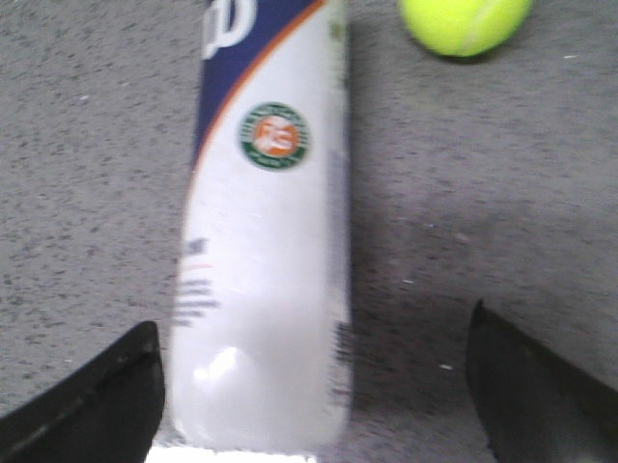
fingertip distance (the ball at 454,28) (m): 0.197
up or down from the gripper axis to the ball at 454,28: up
